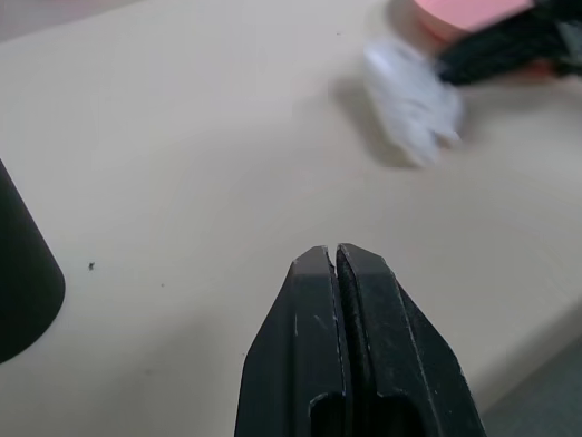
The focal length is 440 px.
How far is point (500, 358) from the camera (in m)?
0.170
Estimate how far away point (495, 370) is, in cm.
16.6
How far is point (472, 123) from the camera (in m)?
0.272
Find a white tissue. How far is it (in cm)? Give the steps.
Position in the image: (419, 109)
Endpoints: (365, 52), (451, 144)
Apparent size = √((451 - 365)² + (144 - 52)²) = 126 px
Physical size ≈ 7.8 cm
Depth = focal length × physical size / apparent size = 440 × 7.8 / 126 = 27.2 cm
